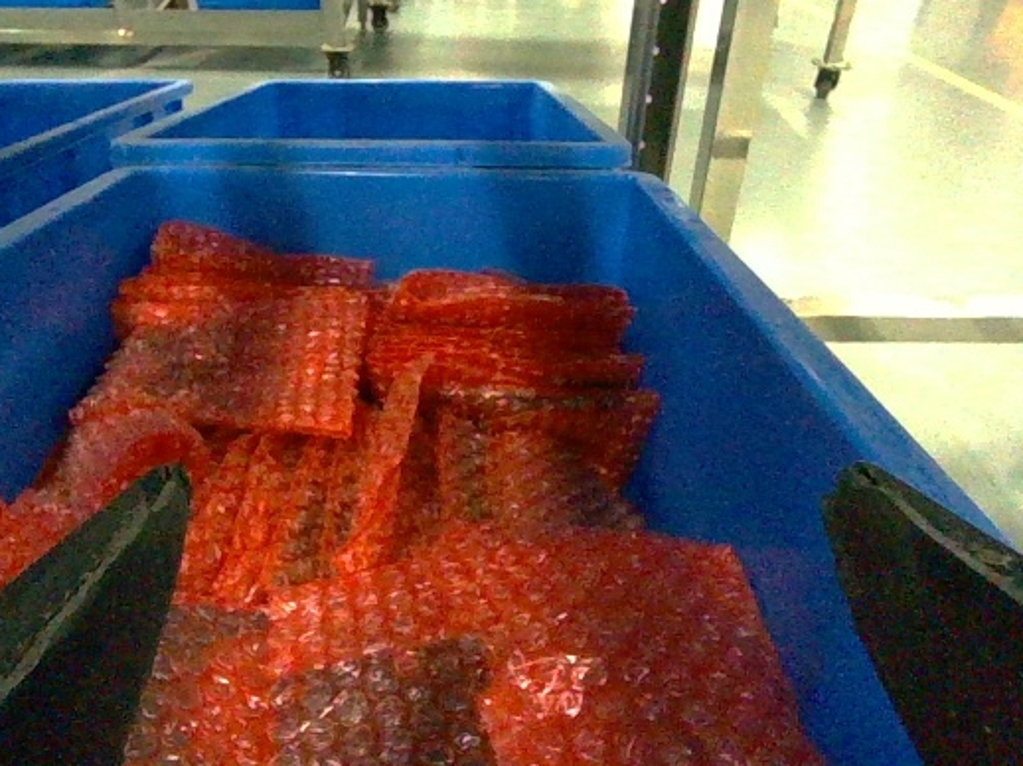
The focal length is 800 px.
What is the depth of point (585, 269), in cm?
54.6
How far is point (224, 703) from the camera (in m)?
0.23
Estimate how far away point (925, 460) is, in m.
0.21
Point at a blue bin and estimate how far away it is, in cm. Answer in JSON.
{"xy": [283, 123], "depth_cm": 95.9}
